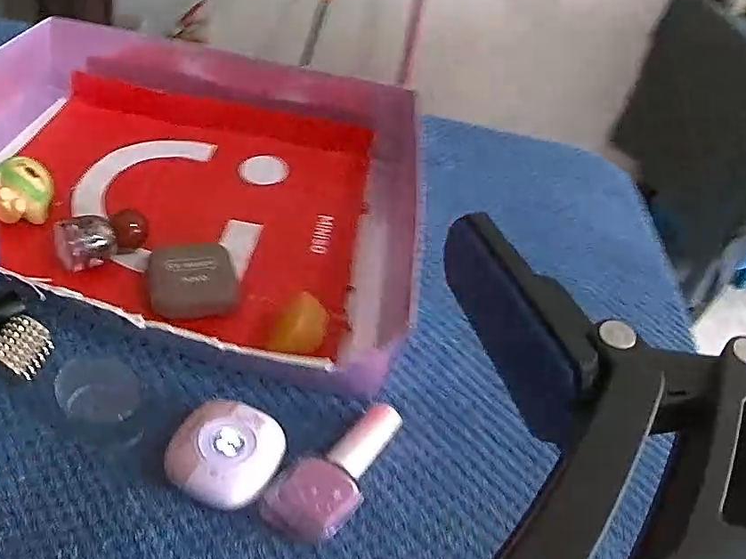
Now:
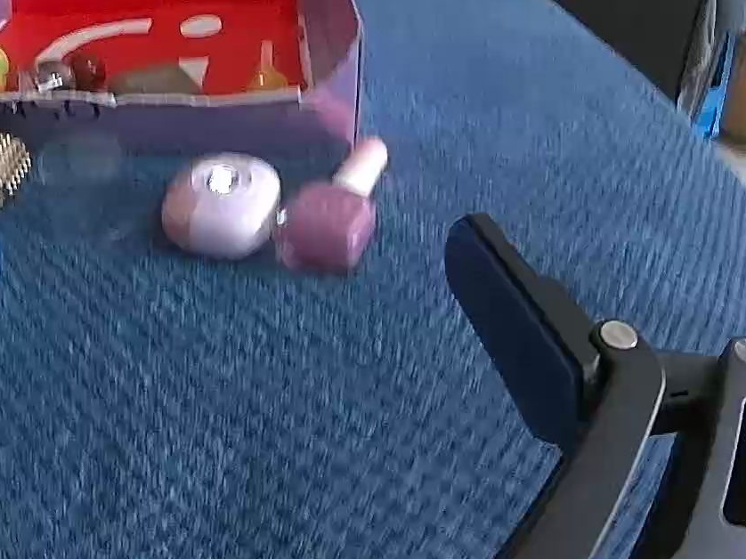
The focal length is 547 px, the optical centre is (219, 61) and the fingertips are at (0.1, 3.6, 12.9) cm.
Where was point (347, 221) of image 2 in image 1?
[330, 510]
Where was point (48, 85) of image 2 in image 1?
[85, 245]
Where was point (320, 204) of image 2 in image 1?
[311, 487]
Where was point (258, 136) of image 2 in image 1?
[281, 372]
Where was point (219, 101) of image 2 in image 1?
[246, 350]
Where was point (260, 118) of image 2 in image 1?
[285, 367]
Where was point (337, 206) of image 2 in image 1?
[326, 491]
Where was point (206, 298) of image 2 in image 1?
[185, 539]
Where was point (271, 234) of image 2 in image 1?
[259, 500]
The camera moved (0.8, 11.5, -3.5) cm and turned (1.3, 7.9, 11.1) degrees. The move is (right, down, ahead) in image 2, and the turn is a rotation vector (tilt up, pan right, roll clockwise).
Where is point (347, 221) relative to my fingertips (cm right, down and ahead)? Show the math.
Match in image 1: (330, 510)
Lens distortion: too large to triangulate
Depth ~ 20.0 cm
Right of the camera ~ 4.9 cm
Down from the camera ~ 6.1 cm
Offset = (right, down, depth) - fingertips = (4.9, 6.1, 20.0) - (0.1, 3.6, 12.9) = (4.8, 2.5, 7.1) cm
Between the fingers? no
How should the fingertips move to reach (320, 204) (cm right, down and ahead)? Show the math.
Match in image 1: (311, 487)
Lens distortion: too large to triangulate
Depth ~ 21.1 cm
Right of the camera ~ 4.0 cm
Down from the camera ~ 5.7 cm
Offset = (right, down, depth) - fingertips = (4.0, 5.7, 21.1) - (0.1, 3.6, 12.9) = (3.9, 2.1, 8.2) cm
Between the fingers? no
